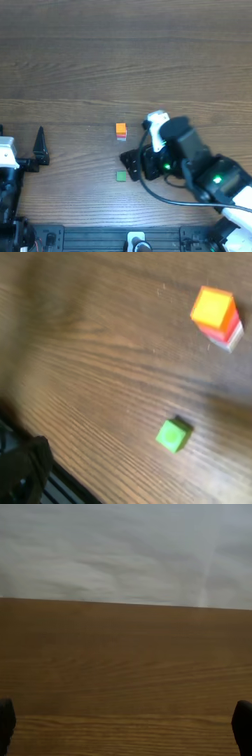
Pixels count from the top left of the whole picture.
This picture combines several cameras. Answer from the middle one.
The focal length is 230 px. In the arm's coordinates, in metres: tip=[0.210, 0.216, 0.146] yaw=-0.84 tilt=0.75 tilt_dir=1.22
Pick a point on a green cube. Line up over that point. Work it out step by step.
Green cube: pixel (173, 435)
Spot straight below the gripper: (221, 430)
Error right in the image ~ -0.044 m
Error up in the image ~ -0.005 m
Image right, in the arm's axes = (cos(yaw), sin(yaw)) = (cos(-0.84), sin(-0.84)) = (0.667, -0.745)
Image up, in the arm's axes = (-sin(yaw), cos(yaw)) = (0.745, 0.667)
Move = error right * image right + error up * image up = -0.044 * (0.667, -0.745) + (-0.005) * (0.745, 0.667) = (-0.033, 0.029) m
New position = tip + move = (0.210, 0.216) + (-0.033, 0.029) = (0.177, 0.245) m
Distance to move = sqrt((-0.033)**2 + 0.029**2) = 0.044 m
Lined up before moving (within 0.02 m)? 0.044 >= 0.02, so no
